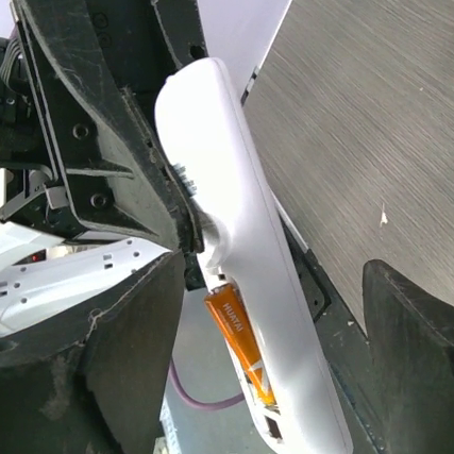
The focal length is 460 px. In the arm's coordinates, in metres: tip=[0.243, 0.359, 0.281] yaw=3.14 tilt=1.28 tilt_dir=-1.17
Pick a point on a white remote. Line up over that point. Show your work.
White remote: at (221, 168)
Going straight down, the gripper lands at: (271, 264)
Gap right in the picture ≈ 0.000 m
Gap up in the picture ≈ 0.028 m
Picture right, in the arm's axes = (cos(yaw), sin(yaw)) = (cos(3.14), sin(3.14)) = (-1.000, 0.002)
Picture up, in the arm's axes = (-sin(yaw), cos(yaw)) = (-0.002, -1.000)
Move = gap right * picture right + gap up * picture up = 0.000 * (-1.000, 0.002) + 0.028 * (-0.002, -1.000) = (0.000, -0.028) m
Target = tip + move = (0.243, 0.359) + (0.000, -0.028) = (0.243, 0.331) m
Length of the move = sqrt(0.000^2 + (-0.028)^2) = 0.028 m
Lined up already (within 0.02 m)? 0.028 >= 0.02, so no
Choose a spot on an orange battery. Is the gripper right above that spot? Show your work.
Orange battery: at (240, 347)
Going straight down, the gripper lands at: (271, 264)
Gap right in the picture ≈ -0.012 m
Gap up in the picture ≈ -0.027 m
Picture right, in the arm's axes = (cos(yaw), sin(yaw)) = (cos(3.14), sin(3.14)) = (-1.000, 0.002)
Picture up, in the arm's axes = (-sin(yaw), cos(yaw)) = (-0.002, -1.000)
Move = gap right * picture right + gap up * picture up = -0.012 * (-1.000, 0.002) + (-0.027) * (-0.002, -1.000) = (0.012, 0.027) m
Target = tip + move = (0.243, 0.359) + (0.012, 0.027) = (0.255, 0.386) m
Length of the move = sqrt(0.012^2 + 0.027^2) = 0.030 m
Lined up (within 0.02 m)? 0.030 >= 0.02, so no
